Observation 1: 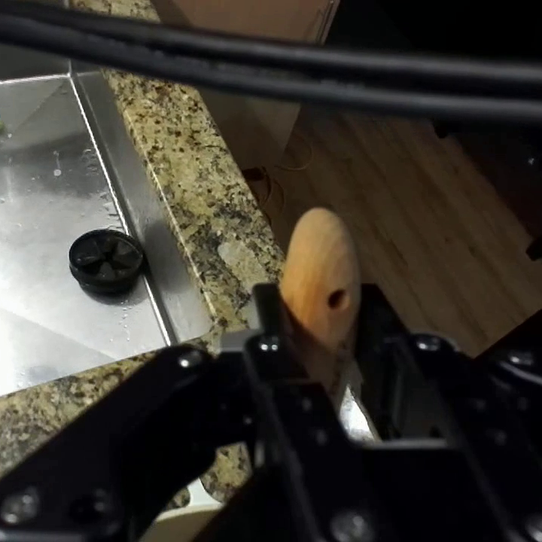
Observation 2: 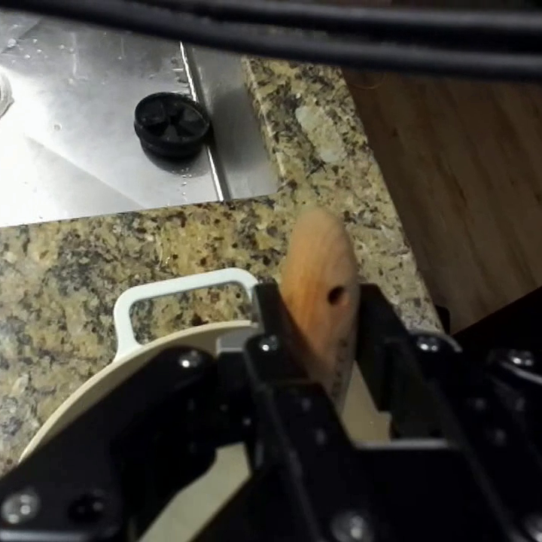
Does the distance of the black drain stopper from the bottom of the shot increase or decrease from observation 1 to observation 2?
Increase
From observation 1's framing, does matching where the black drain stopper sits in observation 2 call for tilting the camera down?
Yes
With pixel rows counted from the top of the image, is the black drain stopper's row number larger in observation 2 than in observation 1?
No
